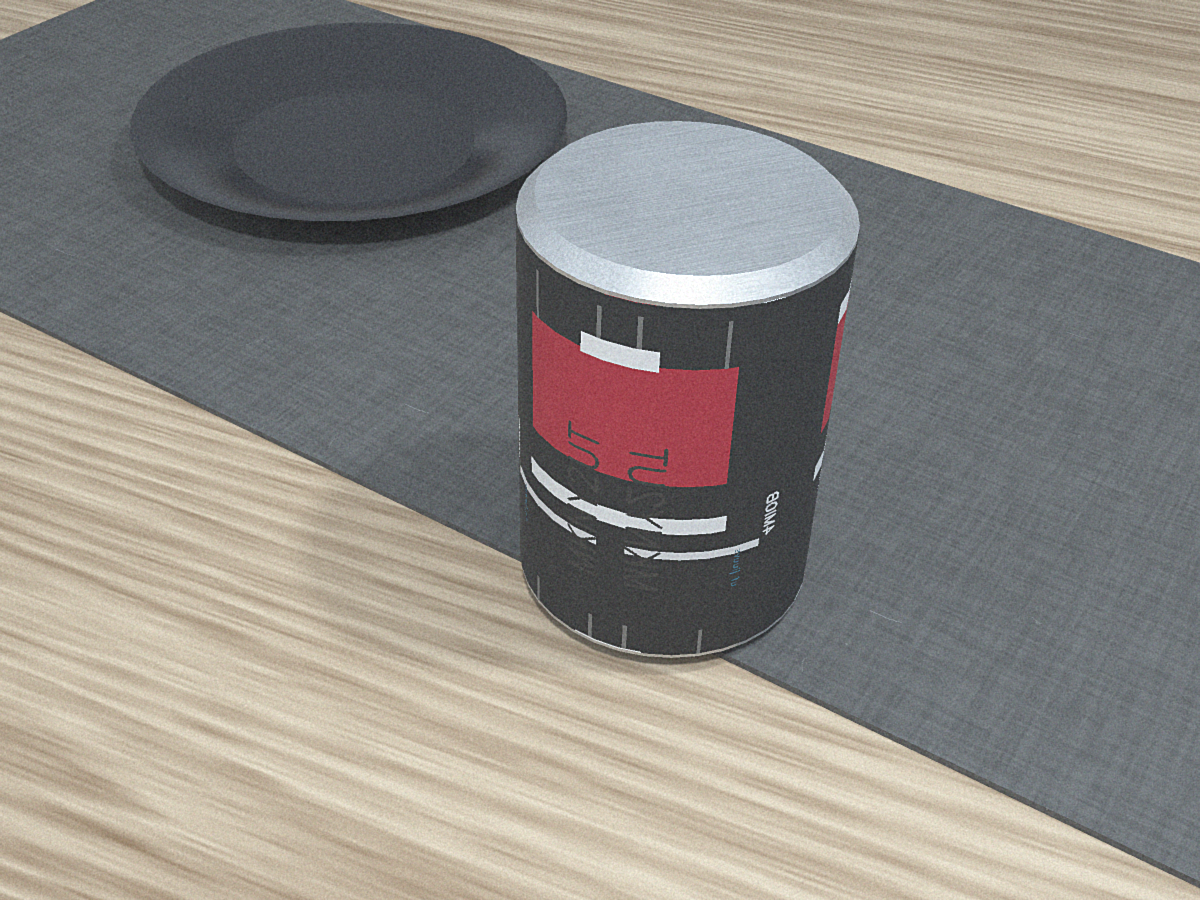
distance from camera to the can at (675, 379) (cm): 29.7
sensor-to-spot at pixel (910, 665) distance (cm): 35.5
3D distance between the can at (675, 379) and the plate at (348, 121) (cm): 30.7
the spot at pixel (588, 214) camera range (cm): 30.3
the plate at (348, 121) z distance from camera (cm): 55.9
the spot at pixel (865, 231) vs the spot at pixel (450, 630) depth delta (cm): 15.0
